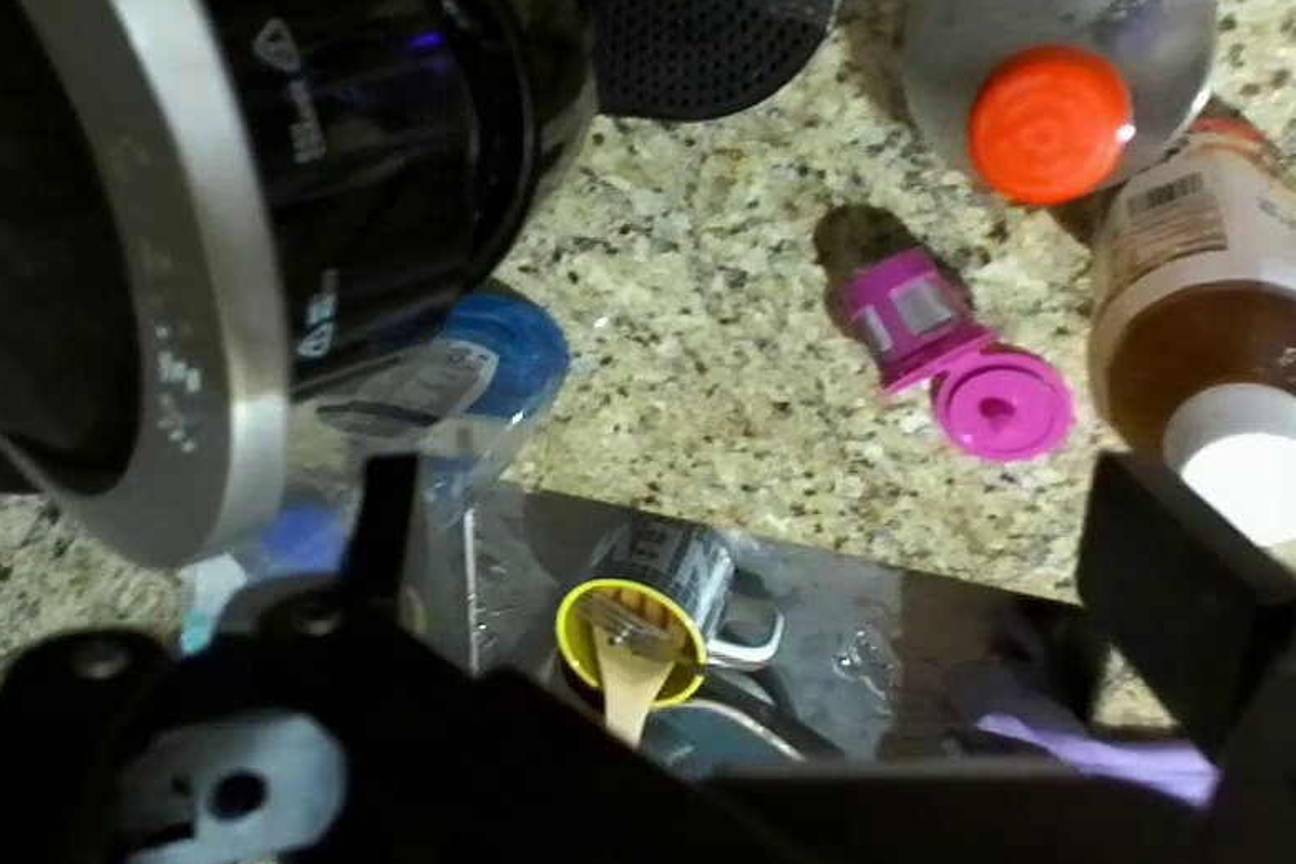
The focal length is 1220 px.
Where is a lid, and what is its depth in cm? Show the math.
Position in the image: (1052, 130)
Edges: (982, 86), (1116, 162)
Apparent size = √((1116 − 982)² + (162 − 86)²) = 154 px
Physical size ≈ 3.0 cm
Depth = focal length × physical size / apparent size = 1220 × 3.0 / 154 = 23.8 cm
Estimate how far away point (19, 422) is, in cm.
23.0
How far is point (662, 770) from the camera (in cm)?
8.9
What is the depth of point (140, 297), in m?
0.171
